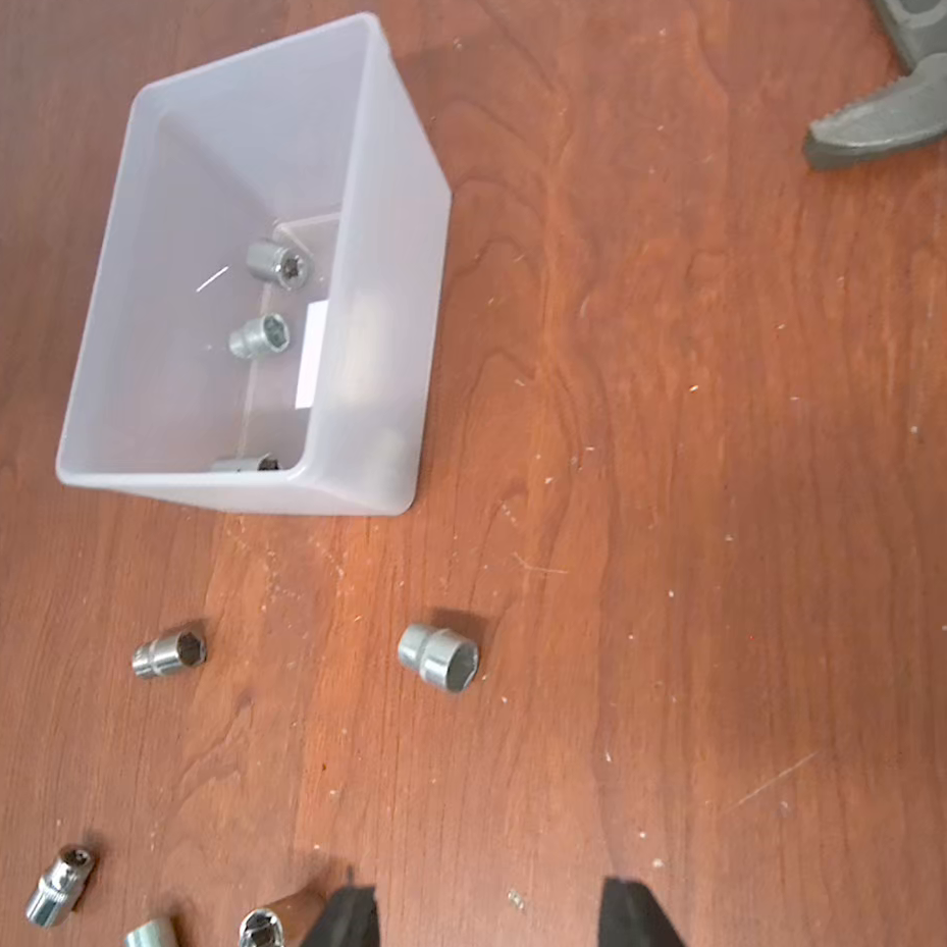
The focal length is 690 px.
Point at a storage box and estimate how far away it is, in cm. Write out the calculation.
Location: (277, 143)
Edge pixels: (105, 236), (440, 281)
Apparent span = sqrt((440 - 105)^2 + (281 - 236)^2) = 338 px
True span: about 12.3 cm
Depth = focal length * true span / apparent span = 690 * 12.3 / 338 = 25.1 cm
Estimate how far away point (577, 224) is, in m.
0.26
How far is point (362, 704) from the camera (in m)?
0.25
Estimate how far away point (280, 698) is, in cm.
26.7
